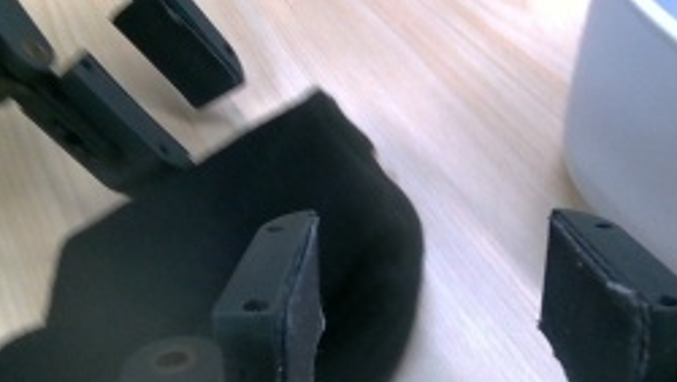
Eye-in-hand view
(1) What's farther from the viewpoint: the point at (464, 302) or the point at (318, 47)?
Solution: point at (318, 47)
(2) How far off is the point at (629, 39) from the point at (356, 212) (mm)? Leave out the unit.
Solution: 87
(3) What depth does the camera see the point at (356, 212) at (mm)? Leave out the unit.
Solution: 175
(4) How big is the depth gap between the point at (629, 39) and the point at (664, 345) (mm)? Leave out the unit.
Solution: 51
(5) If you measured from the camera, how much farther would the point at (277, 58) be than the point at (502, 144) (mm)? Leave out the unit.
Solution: 36
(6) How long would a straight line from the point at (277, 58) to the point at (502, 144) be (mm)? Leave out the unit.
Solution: 92
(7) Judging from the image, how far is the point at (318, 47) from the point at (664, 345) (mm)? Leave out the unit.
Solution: 183
